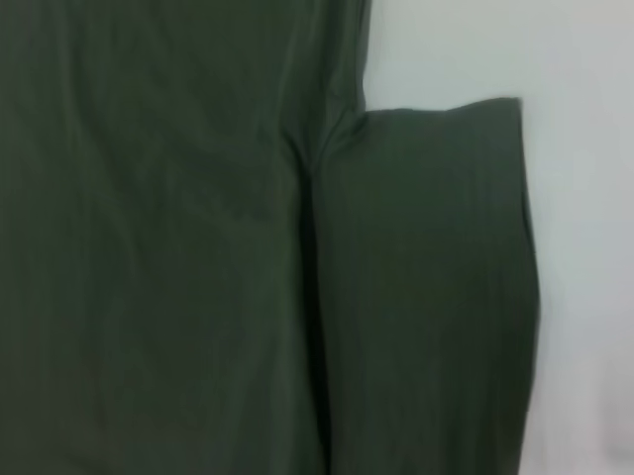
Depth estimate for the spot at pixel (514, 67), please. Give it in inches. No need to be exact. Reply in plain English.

In camera coordinates, the spot at pixel (514, 67) has a depth of 11 inches.

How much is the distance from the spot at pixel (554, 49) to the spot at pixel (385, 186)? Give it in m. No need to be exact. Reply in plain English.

The spot at pixel (554, 49) and the spot at pixel (385, 186) sit about 0.10 meters from each other.

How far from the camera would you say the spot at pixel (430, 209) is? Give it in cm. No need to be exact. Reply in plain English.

The spot at pixel (430, 209) has a depth from the camera of 29 centimeters.

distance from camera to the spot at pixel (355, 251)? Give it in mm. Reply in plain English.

Looking through the camera, the spot at pixel (355, 251) is about 307 millimeters away.

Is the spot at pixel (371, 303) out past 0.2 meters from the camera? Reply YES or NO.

YES.

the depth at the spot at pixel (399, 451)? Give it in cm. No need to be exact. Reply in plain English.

The camera is separated from the spot at pixel (399, 451) by 28 centimeters.

